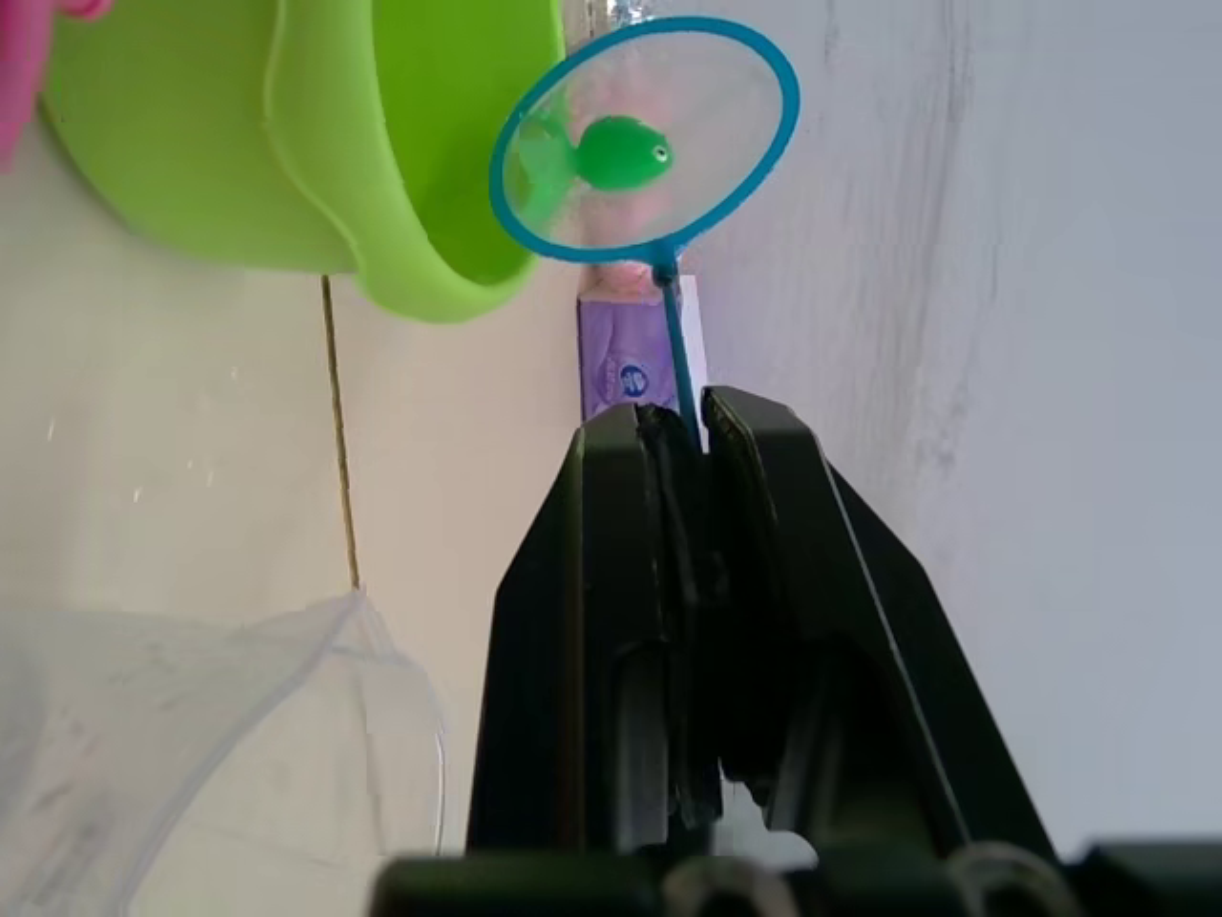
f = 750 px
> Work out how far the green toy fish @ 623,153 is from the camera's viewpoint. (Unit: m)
It's roughly 0.161 metres from the lens.
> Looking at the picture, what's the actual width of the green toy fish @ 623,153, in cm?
Best guess: 1.9 centimetres.
